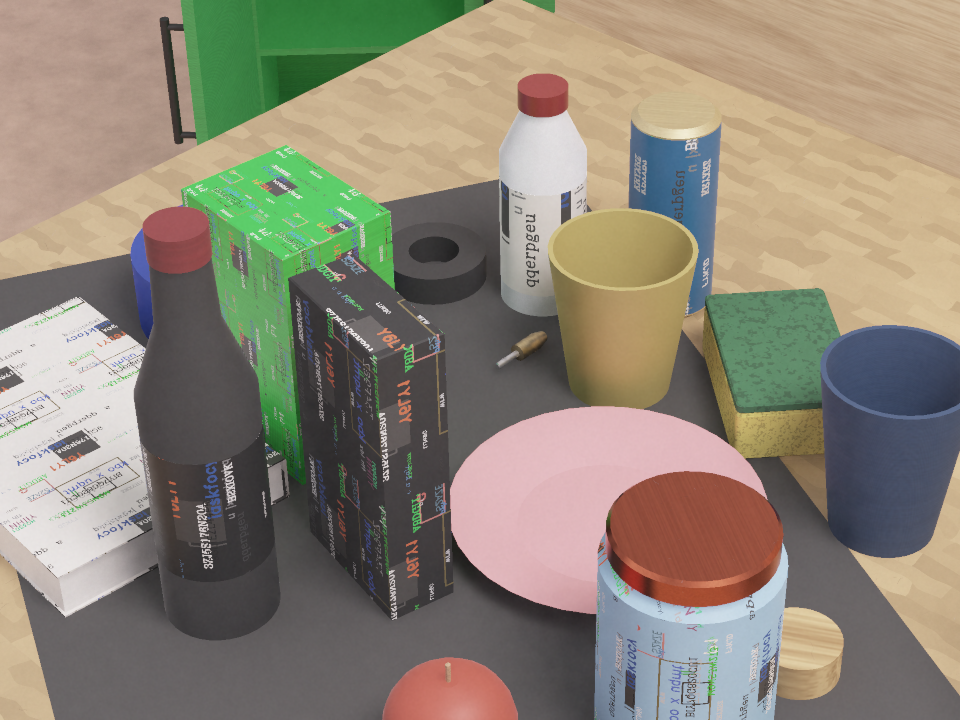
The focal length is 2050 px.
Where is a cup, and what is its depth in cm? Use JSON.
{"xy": [621, 323], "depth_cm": 113.9}
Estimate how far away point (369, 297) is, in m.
0.993
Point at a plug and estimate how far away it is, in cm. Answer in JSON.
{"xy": [524, 348], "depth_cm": 122.5}
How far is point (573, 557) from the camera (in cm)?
108.1
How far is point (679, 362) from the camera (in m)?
1.226
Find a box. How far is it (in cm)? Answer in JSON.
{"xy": [374, 433], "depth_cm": 98.4}
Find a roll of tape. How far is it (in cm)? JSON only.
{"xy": [442, 277], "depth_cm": 126.9}
